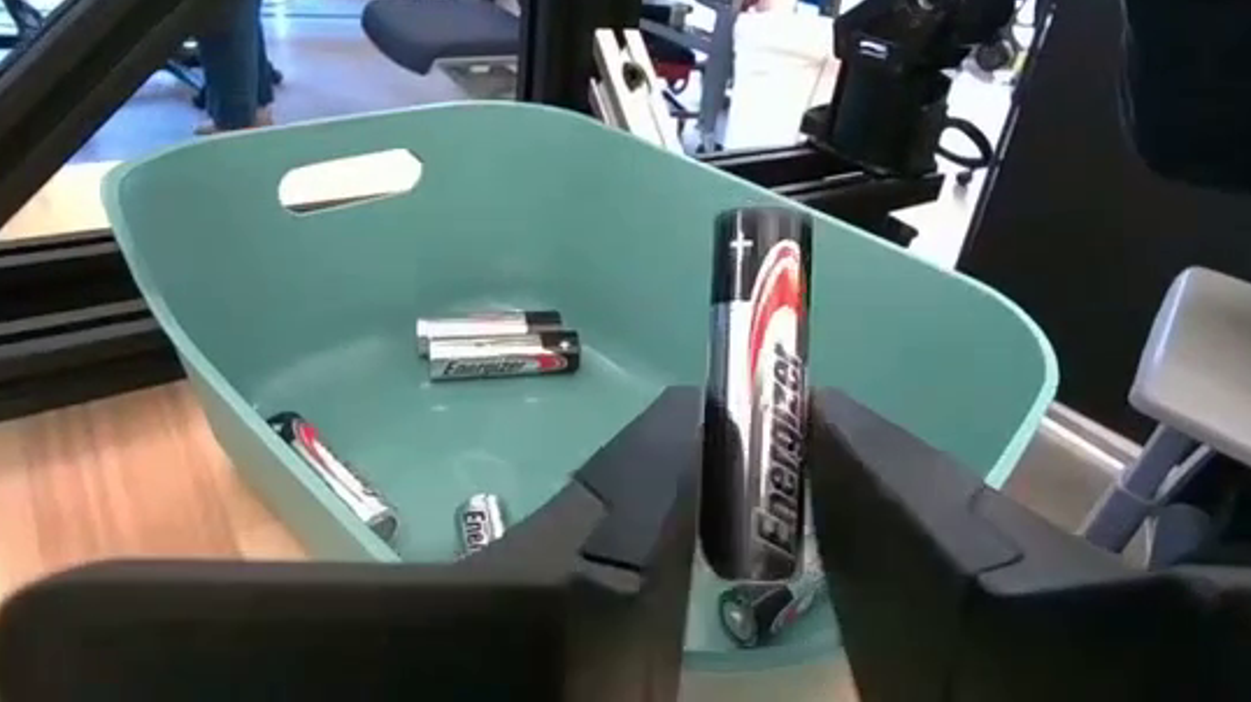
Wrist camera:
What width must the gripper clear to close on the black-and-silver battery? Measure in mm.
~13 mm

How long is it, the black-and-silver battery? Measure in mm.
~48 mm

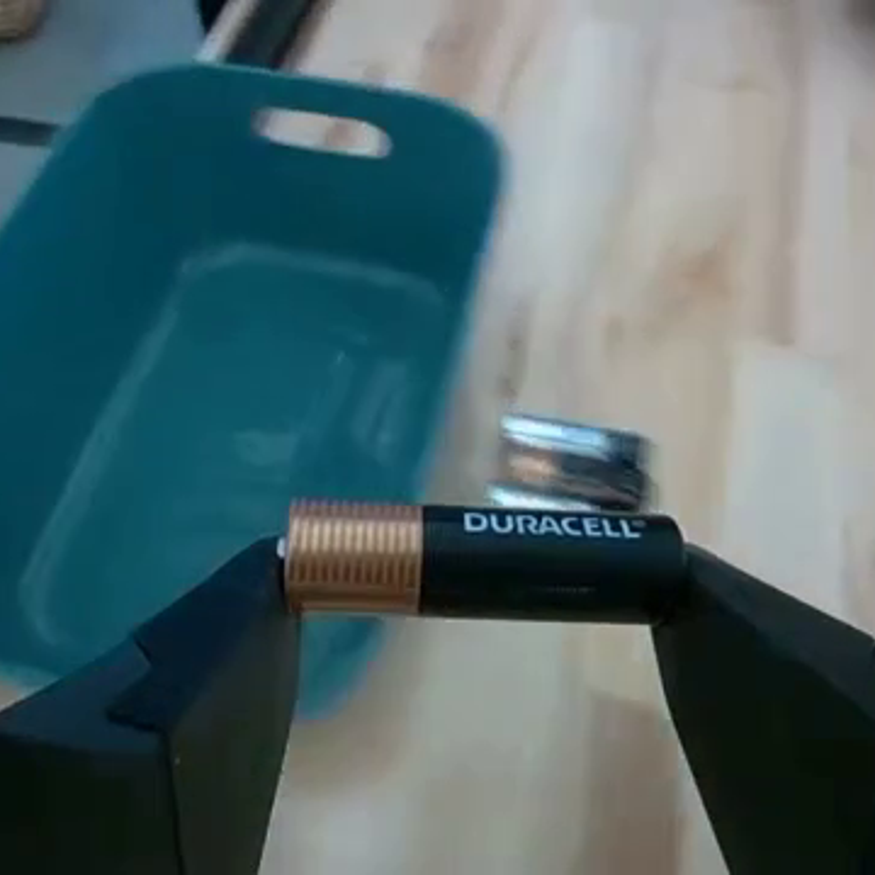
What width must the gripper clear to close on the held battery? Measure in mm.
~13 mm

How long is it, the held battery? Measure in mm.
~48 mm

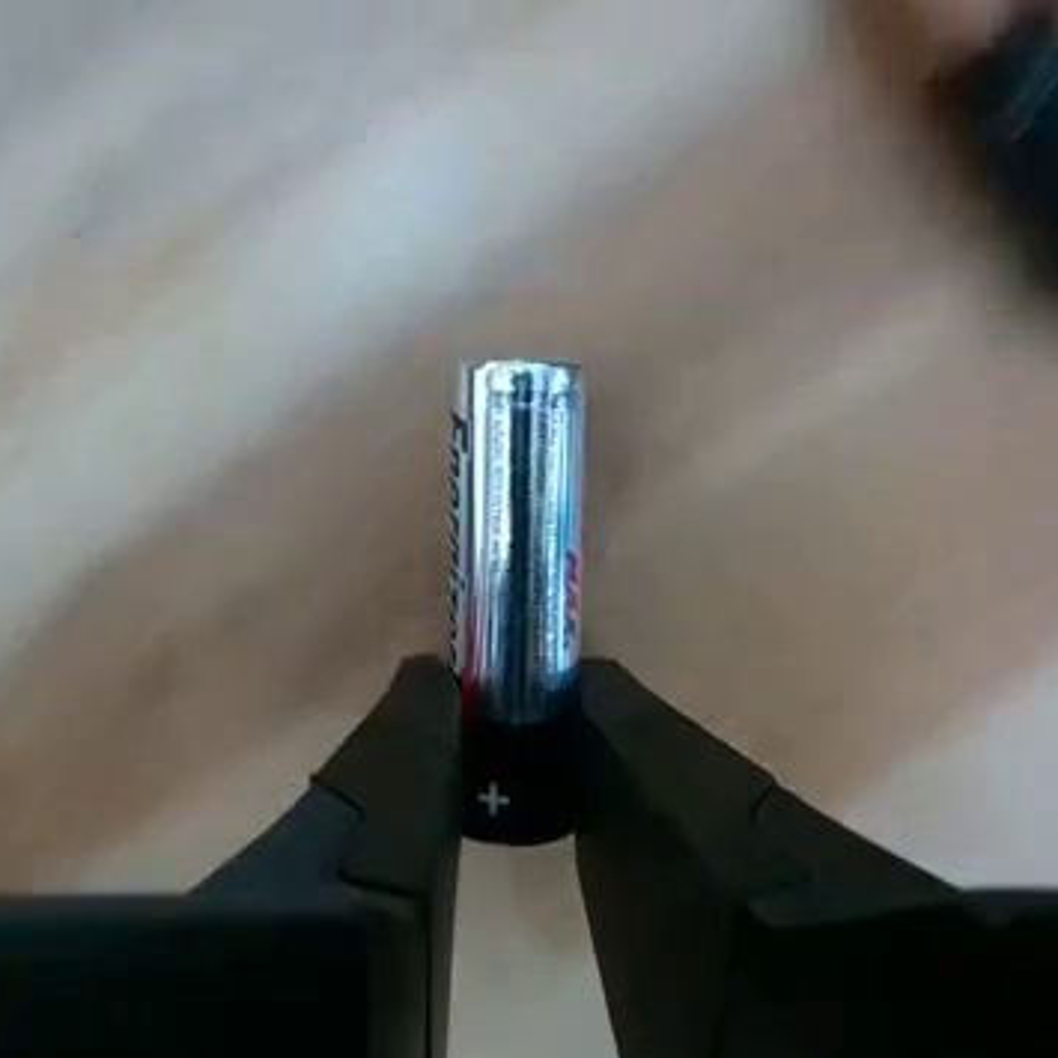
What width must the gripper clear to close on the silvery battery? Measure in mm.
~12 mm

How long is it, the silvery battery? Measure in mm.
~46 mm

